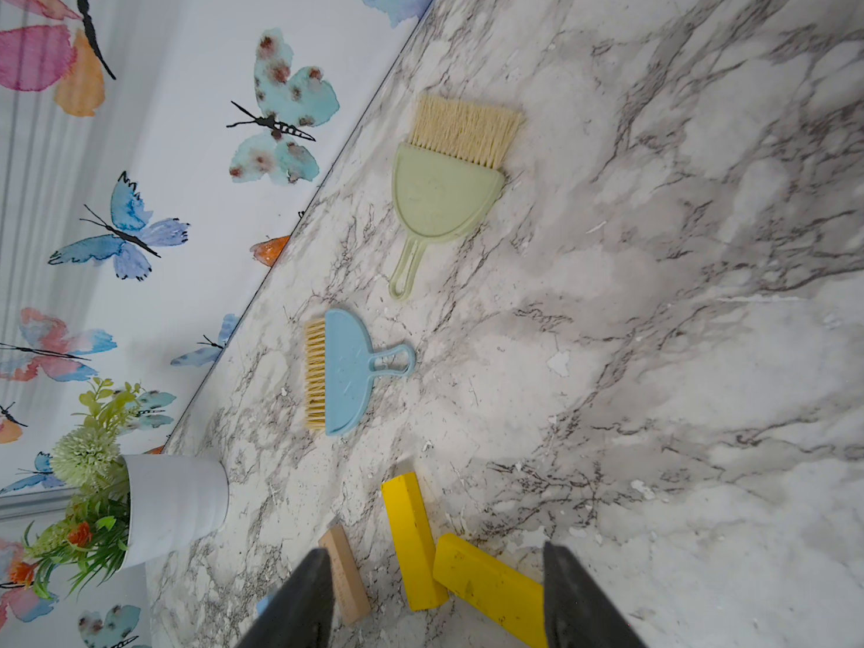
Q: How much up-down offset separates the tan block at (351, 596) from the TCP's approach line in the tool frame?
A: down 0.250 m
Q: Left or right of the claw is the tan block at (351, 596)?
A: left
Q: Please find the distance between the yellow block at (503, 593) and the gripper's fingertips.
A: 0.191 m
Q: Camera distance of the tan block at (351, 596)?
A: 0.347 m
